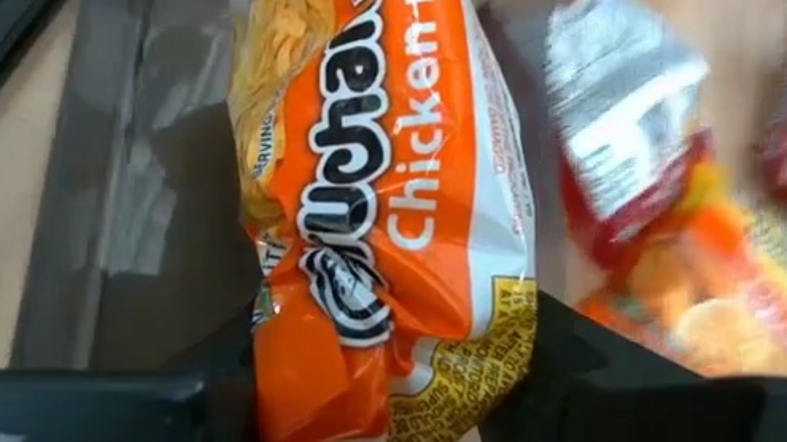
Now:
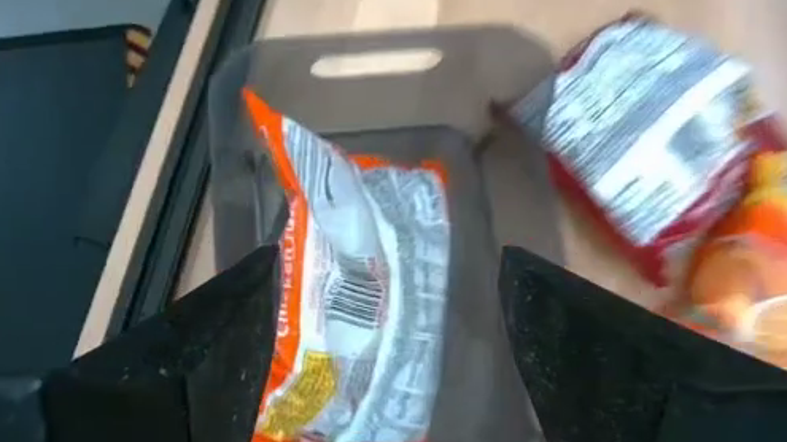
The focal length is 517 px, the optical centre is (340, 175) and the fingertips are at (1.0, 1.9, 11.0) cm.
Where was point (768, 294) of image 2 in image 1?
[704, 298]
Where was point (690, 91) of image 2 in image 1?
[665, 73]
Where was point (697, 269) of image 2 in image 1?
[636, 261]
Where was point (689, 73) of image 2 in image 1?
[664, 55]
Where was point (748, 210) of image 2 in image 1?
[687, 212]
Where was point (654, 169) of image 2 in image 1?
[623, 141]
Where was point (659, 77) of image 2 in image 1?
[637, 50]
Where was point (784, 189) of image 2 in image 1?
[726, 197]
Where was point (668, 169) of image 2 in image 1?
[636, 145]
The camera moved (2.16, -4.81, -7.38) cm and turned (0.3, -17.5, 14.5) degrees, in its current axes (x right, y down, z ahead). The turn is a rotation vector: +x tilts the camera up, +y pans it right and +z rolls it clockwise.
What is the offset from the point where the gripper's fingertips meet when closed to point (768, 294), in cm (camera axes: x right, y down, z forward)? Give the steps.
Same point in image 1: (704, 298)
Lens distortion: small
Without the rotation = (704, 298) rotated by (-0.3, 17.5, -14.5) degrees = (1048, 191)
Disparity in x = 1048 - 768 = 280 px
Pixels from centre = 1048 - 340 = 708 px
Depth = (focal length · move right - pixels from centre · move ahead) / disparity = (517 · 2.16 - 708 · (-7.38)) / 280 = (1116.72 - (-5225.04)) / 280 = 6341.76 / 280 = 22.6 cm
Right of the camera ≈ 19.0 cm
Down from the camera ≈ 5.3 cm
From the fingertips = (right, down, depth) - fingertips = (19.0, 5.3, 22.6) - (1.0, 1.9, 11.0) = (18.0, 3.4, 11.6) cm
Would closing now pinch that exact spot? no
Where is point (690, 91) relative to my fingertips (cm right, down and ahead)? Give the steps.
Same point in image 1: (665, 73)
Lens distortion: small
Without the rotation = (665, 73) rotated by (-0.3, 17.5, -14.5) degrees = (893, -78)
Disparity in x = 893 - 690 = 203 px
Pixels from centre = 893 - 340 = 553 px
Depth = (focal length · move right - pixels from centre · move ahead) / disparity = (517 · 2.16 - 553 · (-7.38)) / 203 = (1116.72 - (-4081.14)) / 203 = 5197.86 / 203 = 25.6 cm
Right of the camera ≈ 17.6 cm
Down from the camera ≈ -4.2 cm
From the fingertips = (right, down, depth) - fingertips = (17.6, -4.2, 25.6) - (1.0, 1.9, 11.0) = (16.6, -6.1, 14.6) cm
Would closing now pinch that exact spot? no
